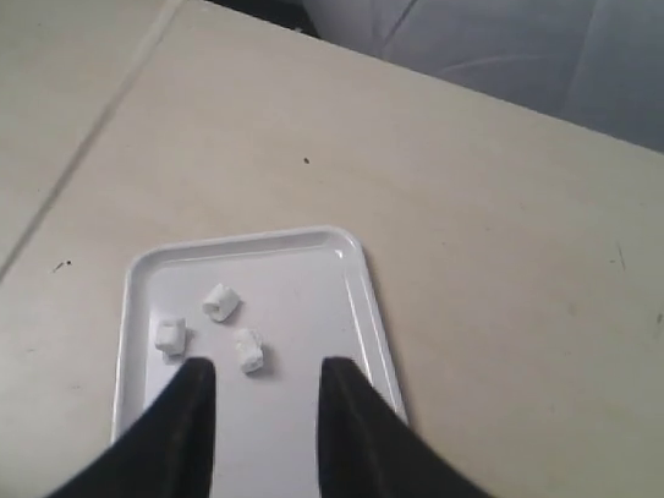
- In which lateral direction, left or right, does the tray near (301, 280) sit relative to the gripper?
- I'd say right.
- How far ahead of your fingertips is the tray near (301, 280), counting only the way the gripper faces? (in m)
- Close to 0.339m.
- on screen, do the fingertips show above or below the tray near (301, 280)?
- In the image, the fingertips are below the tray near (301, 280).
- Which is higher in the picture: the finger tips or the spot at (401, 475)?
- In the picture, the finger tips appear higher than the spot at (401, 475).
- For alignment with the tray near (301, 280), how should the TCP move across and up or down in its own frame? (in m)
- It's 0.029m right and 0.127m down in the gripper's frame.
